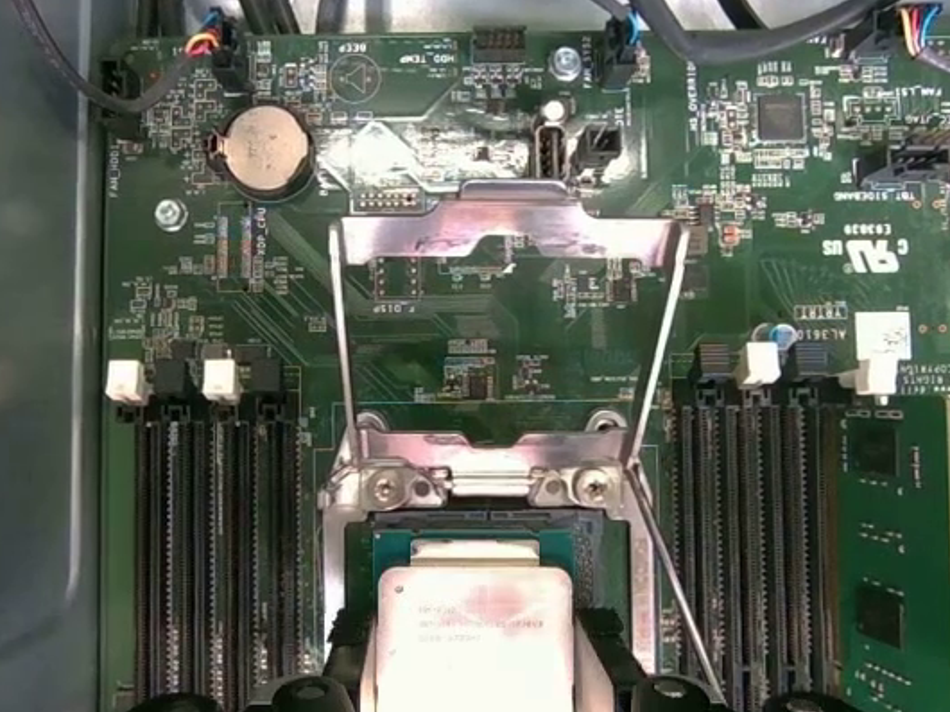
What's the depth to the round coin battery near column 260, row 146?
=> about 16.4 cm
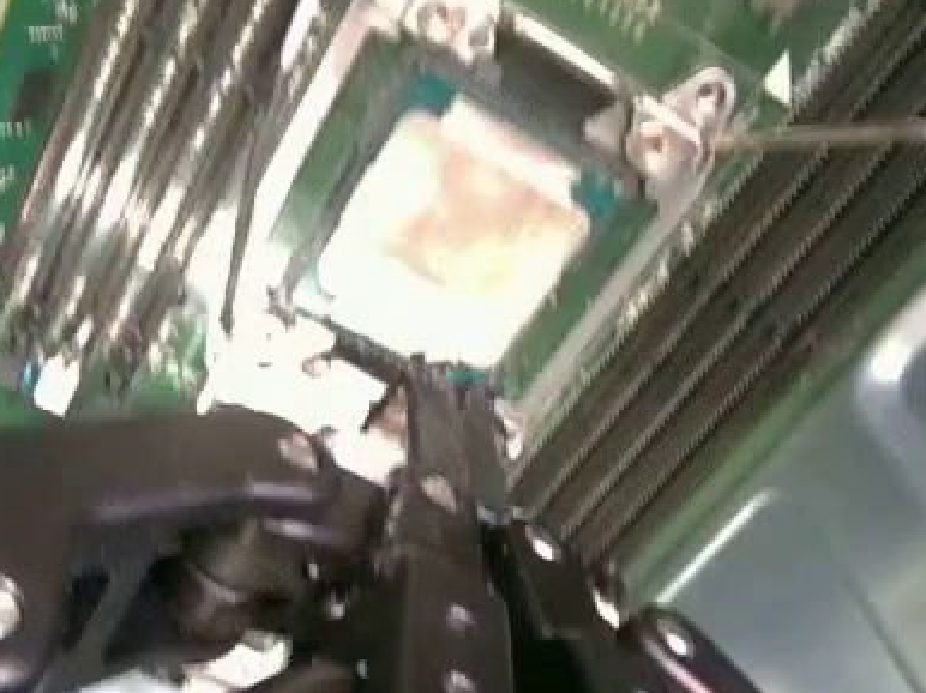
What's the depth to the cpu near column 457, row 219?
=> about 18.2 cm
